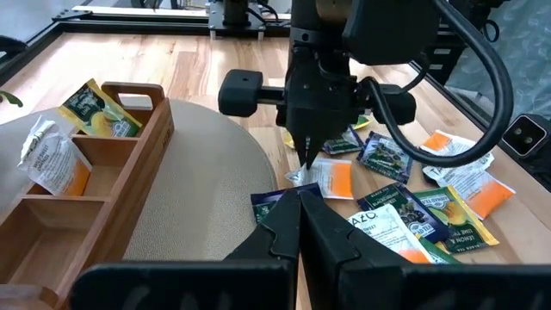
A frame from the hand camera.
From this vantage point, how far off is point (335, 96)? No need to be exact. Reply in plain English. Answer: About 216 millimetres.
Need the farther of point (23, 50) and point (258, 181) from the camera. Reply in plain English. Answer: Point (23, 50) is further away.
What's the difference between how far point (138, 36) is and how far point (180, 95) is from the camera? No need to be exact. Reply in plain English. Answer: Approximately 159 millimetres.
How far is point (229, 53) to point (180, 95)? No need to be exact. Reply in plain English. Answer: Straight line: 180 millimetres.
how far is it point (23, 50) to point (258, 181)
No need to be exact. Reply in plain English. Answer: Straight line: 482 millimetres.
point (229, 53) or point (112, 127) nearer to camera
Reply in plain English. Answer: Should be point (112, 127).
